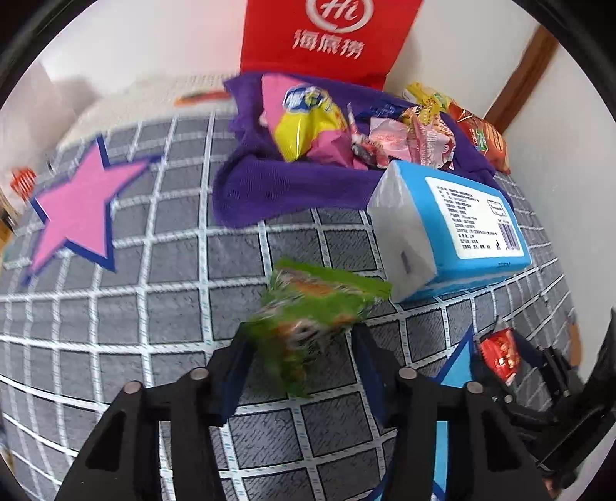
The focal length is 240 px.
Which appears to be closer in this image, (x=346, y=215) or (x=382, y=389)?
(x=382, y=389)

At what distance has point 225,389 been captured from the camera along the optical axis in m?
0.071

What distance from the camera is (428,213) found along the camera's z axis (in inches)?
5.00

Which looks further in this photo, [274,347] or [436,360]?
[436,360]

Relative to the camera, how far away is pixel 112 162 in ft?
0.531

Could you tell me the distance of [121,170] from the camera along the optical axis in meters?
0.161

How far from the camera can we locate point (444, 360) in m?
0.150

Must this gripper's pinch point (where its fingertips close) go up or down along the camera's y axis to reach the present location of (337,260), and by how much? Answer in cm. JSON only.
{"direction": "up", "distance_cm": 4.0}

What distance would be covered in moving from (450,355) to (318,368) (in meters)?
0.111

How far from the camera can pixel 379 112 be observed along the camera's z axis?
0.237 m

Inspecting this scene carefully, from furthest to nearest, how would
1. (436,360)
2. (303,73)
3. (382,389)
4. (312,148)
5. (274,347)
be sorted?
(303,73) → (312,148) → (436,360) → (274,347) → (382,389)

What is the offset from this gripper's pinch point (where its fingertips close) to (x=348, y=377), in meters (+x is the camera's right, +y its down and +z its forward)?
(0.028, 0.031, 0.000)

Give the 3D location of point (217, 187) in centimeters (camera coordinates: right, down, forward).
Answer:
(-5.7, -5.4, 14.4)

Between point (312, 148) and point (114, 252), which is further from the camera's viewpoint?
point (312, 148)

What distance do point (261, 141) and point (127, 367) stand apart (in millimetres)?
169

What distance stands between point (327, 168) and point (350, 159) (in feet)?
0.123

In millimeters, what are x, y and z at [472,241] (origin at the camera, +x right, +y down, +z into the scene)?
(113, -18, 128)

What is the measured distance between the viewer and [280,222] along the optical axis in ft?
0.554

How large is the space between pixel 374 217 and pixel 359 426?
0.492ft

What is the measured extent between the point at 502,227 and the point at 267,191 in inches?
7.63

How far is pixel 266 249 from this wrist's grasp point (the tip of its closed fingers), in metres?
0.059

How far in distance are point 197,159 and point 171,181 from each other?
3.2 cm

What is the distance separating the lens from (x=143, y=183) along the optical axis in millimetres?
160

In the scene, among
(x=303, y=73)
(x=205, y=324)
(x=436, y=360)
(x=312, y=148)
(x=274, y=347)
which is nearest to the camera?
(x=274, y=347)

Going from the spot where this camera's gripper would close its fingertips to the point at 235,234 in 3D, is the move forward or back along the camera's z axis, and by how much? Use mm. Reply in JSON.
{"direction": "forward", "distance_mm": 27}

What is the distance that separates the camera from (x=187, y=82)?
25.9cm

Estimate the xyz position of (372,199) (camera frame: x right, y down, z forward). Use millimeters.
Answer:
(55, -54, 178)
